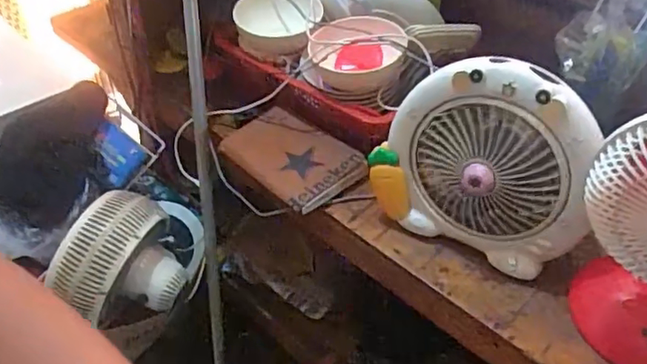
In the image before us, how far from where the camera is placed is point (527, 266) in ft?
2.337

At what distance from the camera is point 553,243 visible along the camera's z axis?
694 mm

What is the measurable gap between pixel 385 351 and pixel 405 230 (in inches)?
16.55

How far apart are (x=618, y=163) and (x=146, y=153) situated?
83.5 centimetres

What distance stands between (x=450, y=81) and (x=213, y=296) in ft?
2.546

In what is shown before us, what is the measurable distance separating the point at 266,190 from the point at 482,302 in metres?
0.338

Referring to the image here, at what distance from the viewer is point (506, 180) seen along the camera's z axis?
0.681 metres

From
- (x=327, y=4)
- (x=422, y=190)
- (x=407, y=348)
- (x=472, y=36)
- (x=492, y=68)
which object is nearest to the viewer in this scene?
(x=492, y=68)

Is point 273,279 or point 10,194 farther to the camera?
point 273,279

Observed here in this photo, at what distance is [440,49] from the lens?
88.9 cm

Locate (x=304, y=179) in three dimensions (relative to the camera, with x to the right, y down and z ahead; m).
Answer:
(-0.027, -0.004, 0.811)

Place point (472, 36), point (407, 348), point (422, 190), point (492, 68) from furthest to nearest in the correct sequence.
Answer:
1. point (407, 348)
2. point (472, 36)
3. point (422, 190)
4. point (492, 68)

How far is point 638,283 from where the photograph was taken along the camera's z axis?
67.6 centimetres

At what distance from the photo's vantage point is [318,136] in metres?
0.891

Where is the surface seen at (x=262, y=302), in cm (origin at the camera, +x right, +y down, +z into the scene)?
(-12.7, 25.1, 118.3)

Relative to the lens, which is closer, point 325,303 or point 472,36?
point 472,36

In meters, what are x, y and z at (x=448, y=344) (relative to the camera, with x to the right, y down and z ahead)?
(0.234, 0.303, 1.069)

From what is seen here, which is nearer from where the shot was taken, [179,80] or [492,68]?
[492,68]

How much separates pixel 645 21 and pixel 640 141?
0.290 metres

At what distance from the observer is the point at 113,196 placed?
0.950 meters

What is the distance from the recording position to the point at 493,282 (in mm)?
723

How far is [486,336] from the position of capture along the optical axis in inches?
27.67
